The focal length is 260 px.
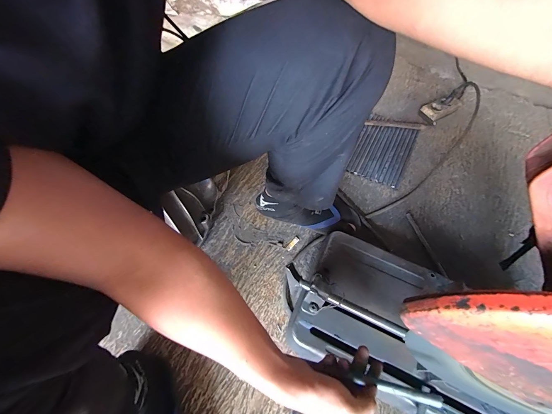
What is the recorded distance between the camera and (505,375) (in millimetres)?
221

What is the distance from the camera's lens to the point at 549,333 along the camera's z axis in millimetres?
169

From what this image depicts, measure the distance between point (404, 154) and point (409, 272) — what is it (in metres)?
0.408

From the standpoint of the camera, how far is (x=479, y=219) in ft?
2.344

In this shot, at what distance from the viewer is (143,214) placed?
0.822ft

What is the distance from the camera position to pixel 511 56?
0.190m

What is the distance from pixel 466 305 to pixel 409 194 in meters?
0.603

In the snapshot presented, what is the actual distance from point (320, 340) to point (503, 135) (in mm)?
953

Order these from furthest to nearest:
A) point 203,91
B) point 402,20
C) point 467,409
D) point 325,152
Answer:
point 467,409 → point 325,152 → point 203,91 → point 402,20

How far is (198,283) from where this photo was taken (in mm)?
259

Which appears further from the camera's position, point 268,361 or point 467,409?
point 467,409

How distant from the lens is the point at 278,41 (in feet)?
0.913

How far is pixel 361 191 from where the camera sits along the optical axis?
29.55 inches

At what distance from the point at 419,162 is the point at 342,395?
2.373 ft

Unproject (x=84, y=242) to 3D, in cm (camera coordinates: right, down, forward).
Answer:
(-13.4, 2.5, 18.4)

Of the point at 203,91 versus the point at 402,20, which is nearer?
the point at 402,20

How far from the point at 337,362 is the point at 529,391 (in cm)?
19.6

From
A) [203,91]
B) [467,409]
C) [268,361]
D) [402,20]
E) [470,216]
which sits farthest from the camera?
[470,216]

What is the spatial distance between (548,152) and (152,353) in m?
0.605

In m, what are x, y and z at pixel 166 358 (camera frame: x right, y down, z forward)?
(-0.206, 0.285, 0.494)

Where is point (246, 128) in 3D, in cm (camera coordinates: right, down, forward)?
(-3.8, -9.8, 33.2)

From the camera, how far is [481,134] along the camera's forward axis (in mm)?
914

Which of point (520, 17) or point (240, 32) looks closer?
point (520, 17)
